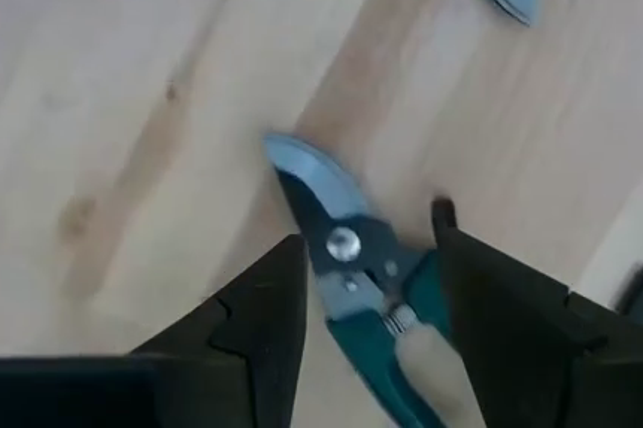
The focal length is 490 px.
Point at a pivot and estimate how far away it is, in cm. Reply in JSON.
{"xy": [343, 246], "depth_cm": 18.1}
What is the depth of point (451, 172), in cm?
19.6
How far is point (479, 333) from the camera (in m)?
0.09
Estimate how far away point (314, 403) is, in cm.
20.6
